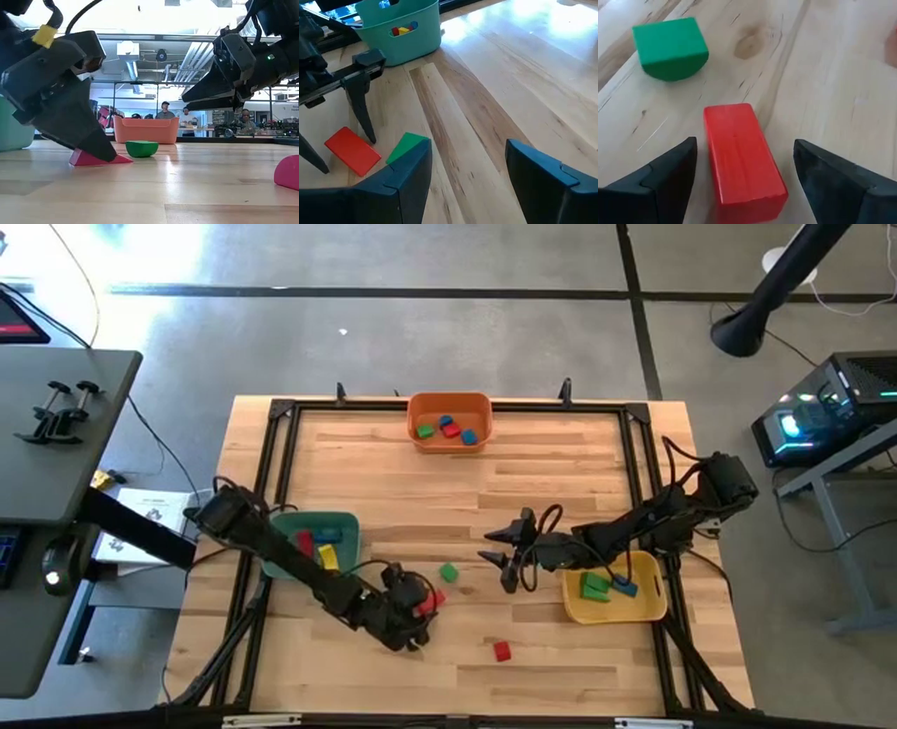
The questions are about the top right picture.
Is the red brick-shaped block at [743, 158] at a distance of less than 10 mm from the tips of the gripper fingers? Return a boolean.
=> false
